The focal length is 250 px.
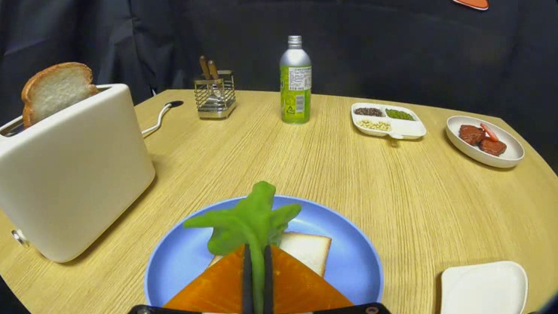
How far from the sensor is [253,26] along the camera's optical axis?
71.0 centimetres

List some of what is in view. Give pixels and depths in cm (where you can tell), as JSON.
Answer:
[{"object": "spoon", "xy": [163, 111], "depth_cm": 56.9}, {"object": "leafy greens", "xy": [249, 220]}, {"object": "blue plate", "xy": [351, 259], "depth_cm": 20.9}, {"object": "green bottle", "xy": [295, 81], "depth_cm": 46.7}, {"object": "white plate", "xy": [484, 140]}, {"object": "cutlery holder", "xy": [216, 93], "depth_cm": 51.6}]

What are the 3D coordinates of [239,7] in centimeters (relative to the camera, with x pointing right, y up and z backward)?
(-12.2, 57.3, -67.6)

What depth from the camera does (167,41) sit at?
0.849 m

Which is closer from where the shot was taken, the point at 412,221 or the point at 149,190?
the point at 412,221

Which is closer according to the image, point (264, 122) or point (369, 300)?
point (369, 300)

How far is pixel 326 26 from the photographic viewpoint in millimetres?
643

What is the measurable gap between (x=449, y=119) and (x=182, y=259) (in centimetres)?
60.8

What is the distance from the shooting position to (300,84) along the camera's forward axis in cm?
47.3

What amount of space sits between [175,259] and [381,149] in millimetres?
391

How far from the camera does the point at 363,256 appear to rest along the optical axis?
201 millimetres

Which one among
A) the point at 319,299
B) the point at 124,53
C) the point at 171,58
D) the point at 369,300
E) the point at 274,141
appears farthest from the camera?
the point at 171,58

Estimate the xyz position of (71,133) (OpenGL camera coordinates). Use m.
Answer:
(-0.198, 0.023, -0.174)

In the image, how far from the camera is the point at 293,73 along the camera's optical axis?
18.02 inches

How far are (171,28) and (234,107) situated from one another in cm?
57.4

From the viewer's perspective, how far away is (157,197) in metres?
0.299

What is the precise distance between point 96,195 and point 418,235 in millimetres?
373

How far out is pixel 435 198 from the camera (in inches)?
11.99
